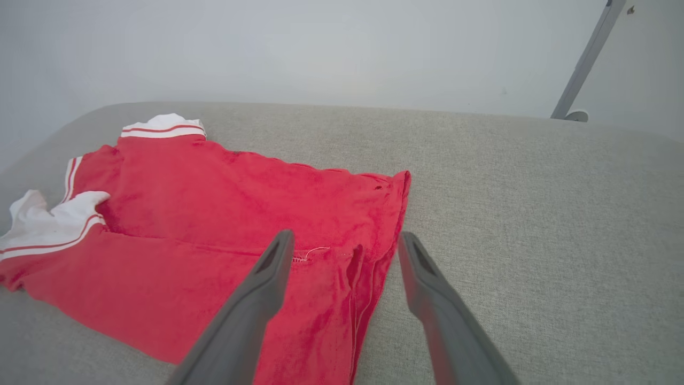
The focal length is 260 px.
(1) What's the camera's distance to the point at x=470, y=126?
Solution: 13.8 in.
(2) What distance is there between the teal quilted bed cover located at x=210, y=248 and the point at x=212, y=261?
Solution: This photo doesn't show any teal quilted bed cover.
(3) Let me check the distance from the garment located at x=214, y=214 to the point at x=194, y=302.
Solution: 3.5 in.
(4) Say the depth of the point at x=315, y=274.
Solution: 8.6 in.
